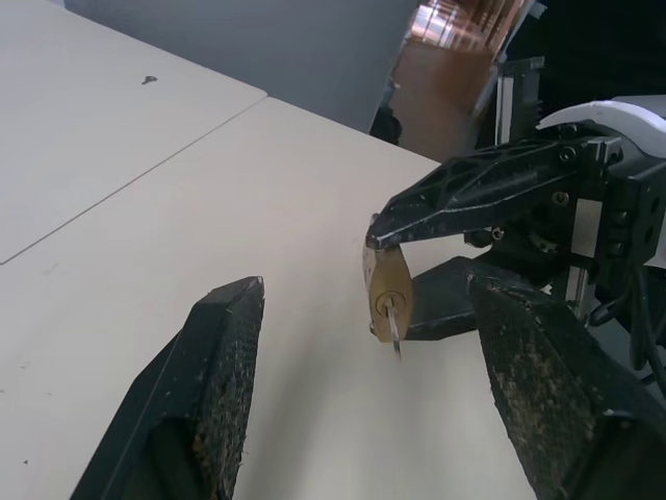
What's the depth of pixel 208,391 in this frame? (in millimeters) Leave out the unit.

62

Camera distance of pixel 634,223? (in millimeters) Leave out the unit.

127

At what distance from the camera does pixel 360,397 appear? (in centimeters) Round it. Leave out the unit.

25

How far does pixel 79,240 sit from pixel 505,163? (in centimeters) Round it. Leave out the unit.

27

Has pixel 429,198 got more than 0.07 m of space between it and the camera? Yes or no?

Yes

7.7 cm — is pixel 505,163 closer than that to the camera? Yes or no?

No

